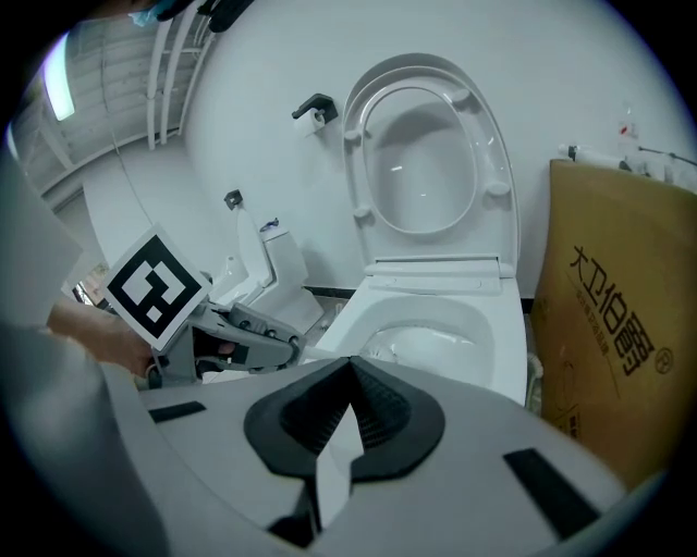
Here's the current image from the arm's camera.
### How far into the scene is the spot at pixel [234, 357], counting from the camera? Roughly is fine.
approx. 0.13 m

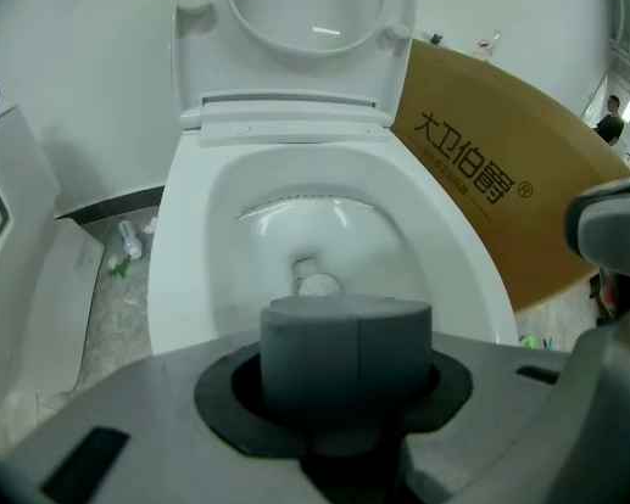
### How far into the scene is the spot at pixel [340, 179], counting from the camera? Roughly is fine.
approx. 0.31 m

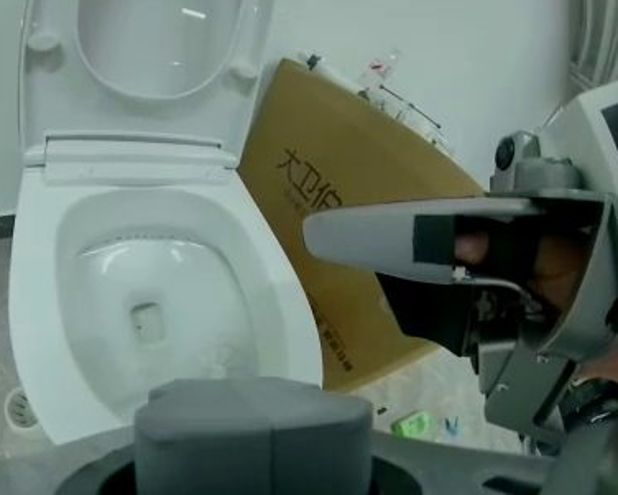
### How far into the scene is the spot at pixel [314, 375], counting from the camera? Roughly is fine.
approx. 0.26 m

